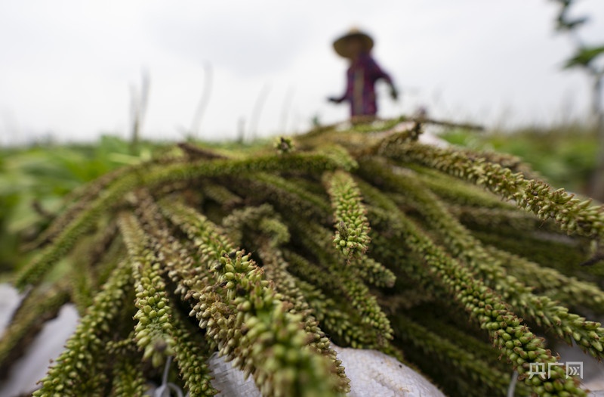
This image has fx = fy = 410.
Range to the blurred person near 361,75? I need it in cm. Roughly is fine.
approximately 371 centimetres

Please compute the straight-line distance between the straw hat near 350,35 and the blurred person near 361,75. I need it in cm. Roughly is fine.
approximately 44 centimetres

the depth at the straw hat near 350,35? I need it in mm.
approximately 3845 millimetres

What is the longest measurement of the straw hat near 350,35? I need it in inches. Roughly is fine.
approximately 14 inches

